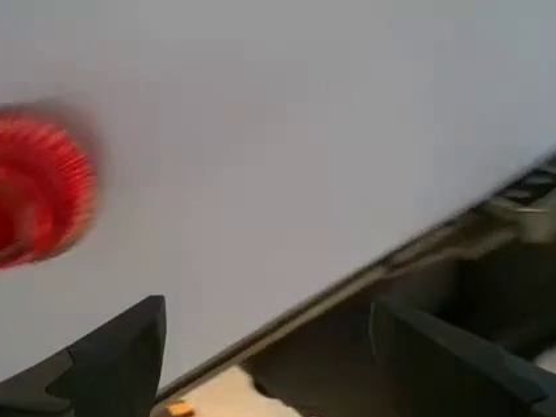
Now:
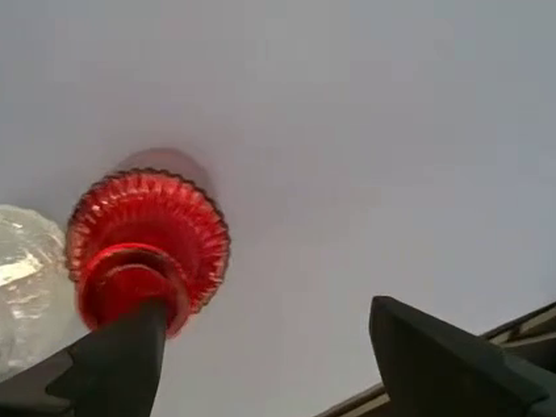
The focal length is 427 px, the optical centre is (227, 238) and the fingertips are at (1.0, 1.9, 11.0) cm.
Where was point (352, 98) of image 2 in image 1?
[230, 47]
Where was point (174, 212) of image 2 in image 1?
[42, 152]
